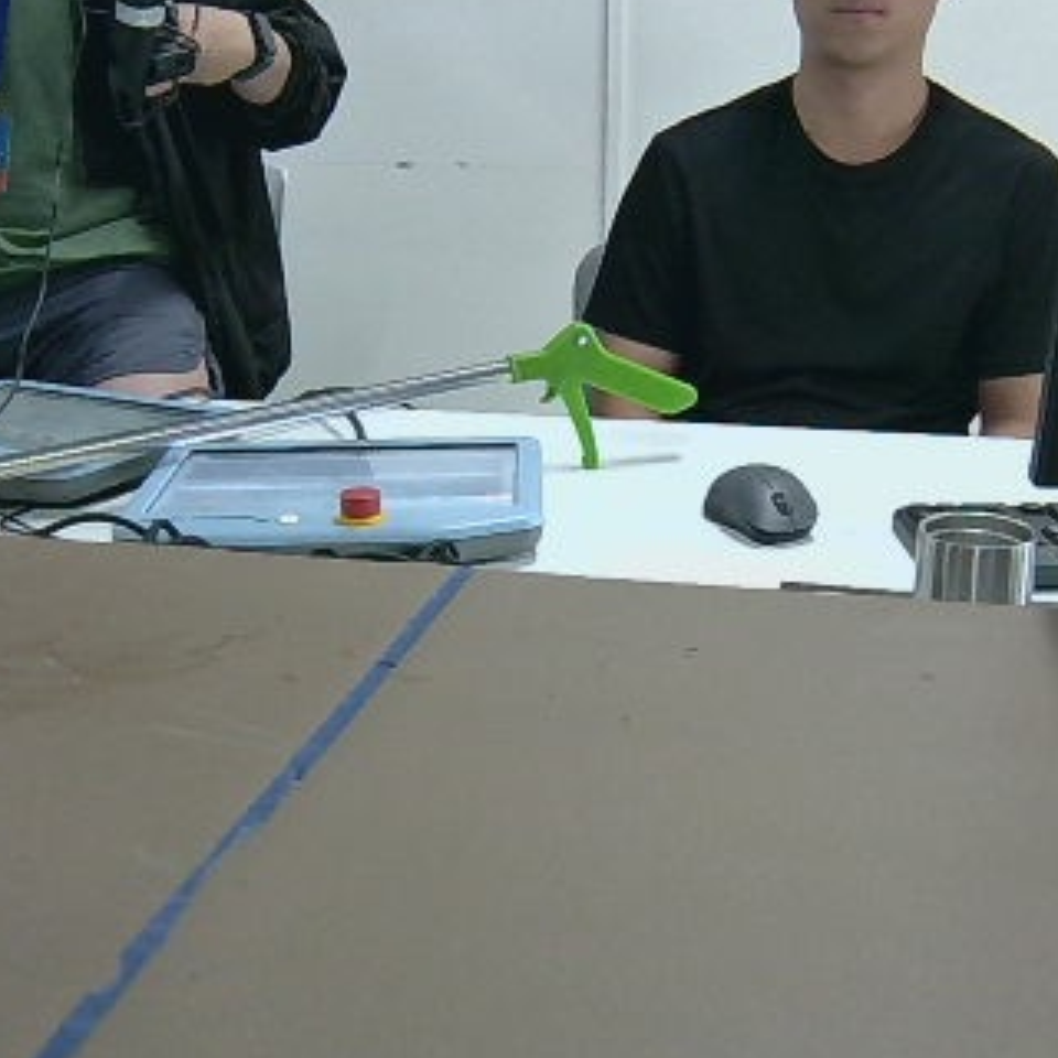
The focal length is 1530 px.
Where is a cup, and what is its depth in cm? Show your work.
Position in the image: (970, 553)
Edges: (913, 553), (1032, 559)
Apparent size = sqrt((1032 - 913)^2 + (559 - 553)^2) = 119 px
Real size ≈ 5.7 cm
Distance from the camera = focal length * real size / apparent size = 1530 * 5.7 / 119 = 73.3 cm
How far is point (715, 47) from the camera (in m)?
2.481
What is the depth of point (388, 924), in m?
0.459
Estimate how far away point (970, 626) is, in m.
0.680
